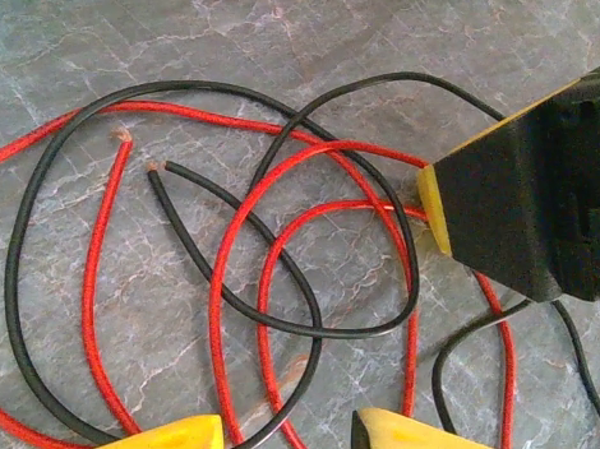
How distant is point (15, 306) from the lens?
0.13 m

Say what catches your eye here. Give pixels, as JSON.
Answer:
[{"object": "red cable", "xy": [216, 288]}, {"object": "black cable", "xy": [317, 314]}]

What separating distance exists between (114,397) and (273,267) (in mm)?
65

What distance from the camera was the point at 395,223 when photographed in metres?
0.20

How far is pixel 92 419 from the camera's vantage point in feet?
0.43

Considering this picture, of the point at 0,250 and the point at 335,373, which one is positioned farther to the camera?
the point at 335,373

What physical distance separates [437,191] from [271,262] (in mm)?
62

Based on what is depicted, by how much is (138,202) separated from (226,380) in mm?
62

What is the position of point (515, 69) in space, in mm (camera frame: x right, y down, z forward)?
(113, -81, 272)

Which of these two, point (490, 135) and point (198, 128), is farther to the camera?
point (198, 128)

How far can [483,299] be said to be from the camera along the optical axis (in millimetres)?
207

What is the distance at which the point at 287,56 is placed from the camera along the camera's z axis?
0.21m

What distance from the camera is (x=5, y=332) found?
129 mm

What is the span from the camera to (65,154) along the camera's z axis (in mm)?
152

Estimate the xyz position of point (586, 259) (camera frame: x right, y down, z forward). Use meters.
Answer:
(0.083, 0.010, 0.148)

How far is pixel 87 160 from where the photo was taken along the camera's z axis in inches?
6.09

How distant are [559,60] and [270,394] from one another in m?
0.26

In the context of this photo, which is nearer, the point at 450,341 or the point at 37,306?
the point at 37,306
